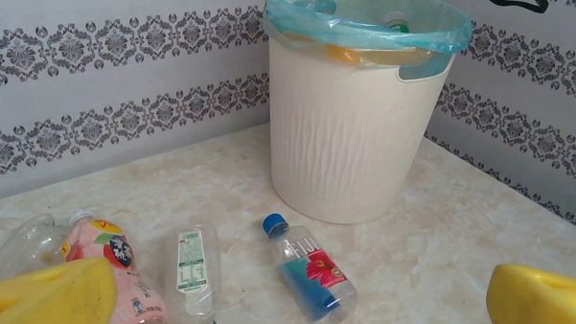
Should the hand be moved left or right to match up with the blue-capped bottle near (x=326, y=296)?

right

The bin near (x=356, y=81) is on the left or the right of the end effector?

right

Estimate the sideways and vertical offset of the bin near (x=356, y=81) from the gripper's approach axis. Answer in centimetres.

right: 6.0 / down: 5.3

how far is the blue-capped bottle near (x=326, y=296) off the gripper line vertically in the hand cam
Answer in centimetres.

down: 25.5

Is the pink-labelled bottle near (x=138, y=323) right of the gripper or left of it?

left

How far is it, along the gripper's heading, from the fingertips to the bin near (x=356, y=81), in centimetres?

33.9

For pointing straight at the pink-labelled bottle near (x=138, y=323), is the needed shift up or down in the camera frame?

down

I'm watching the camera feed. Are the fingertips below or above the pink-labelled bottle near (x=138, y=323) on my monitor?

above

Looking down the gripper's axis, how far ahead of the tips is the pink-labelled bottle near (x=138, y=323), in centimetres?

17.2

